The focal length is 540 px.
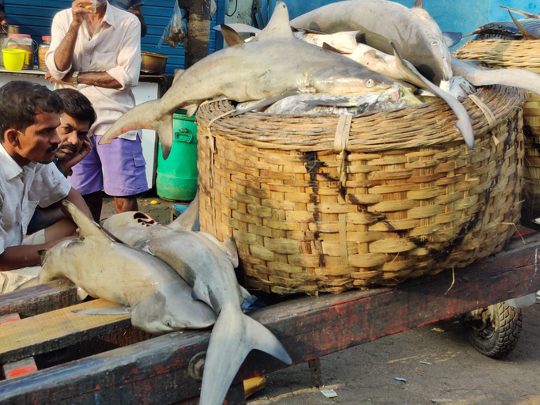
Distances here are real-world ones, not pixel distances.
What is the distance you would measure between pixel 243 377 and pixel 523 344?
252cm

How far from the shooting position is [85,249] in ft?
6.01

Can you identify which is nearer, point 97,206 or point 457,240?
point 457,240

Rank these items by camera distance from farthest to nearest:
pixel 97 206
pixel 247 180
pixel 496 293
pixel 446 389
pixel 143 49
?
pixel 143 49 > pixel 97 206 > pixel 446 389 > pixel 496 293 > pixel 247 180

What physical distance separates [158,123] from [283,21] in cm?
65

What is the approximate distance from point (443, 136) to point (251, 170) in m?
0.55

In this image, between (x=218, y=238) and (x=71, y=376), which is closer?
(x=71, y=376)

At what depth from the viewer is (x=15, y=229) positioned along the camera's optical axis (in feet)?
8.72

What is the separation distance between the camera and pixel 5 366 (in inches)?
60.4

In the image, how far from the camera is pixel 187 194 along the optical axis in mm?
6204

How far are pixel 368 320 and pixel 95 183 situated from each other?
3150 millimetres

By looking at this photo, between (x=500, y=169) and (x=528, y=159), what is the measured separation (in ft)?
1.98

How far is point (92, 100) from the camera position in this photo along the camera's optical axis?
4.34 m

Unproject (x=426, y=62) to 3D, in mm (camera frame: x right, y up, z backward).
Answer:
(527, 473, -1846)

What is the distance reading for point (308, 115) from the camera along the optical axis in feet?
5.21

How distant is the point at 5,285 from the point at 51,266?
1.98 ft

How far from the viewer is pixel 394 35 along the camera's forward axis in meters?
1.96

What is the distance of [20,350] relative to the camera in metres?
1.58

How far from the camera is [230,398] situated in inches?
61.2

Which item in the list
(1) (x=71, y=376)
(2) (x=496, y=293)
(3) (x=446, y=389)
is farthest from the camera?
(3) (x=446, y=389)

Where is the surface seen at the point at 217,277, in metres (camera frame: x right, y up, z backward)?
(-0.16, -0.22, -1.64)

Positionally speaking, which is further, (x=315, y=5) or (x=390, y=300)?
(x=315, y=5)

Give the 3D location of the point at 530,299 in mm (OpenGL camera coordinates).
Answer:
(1098, -409, -2324)
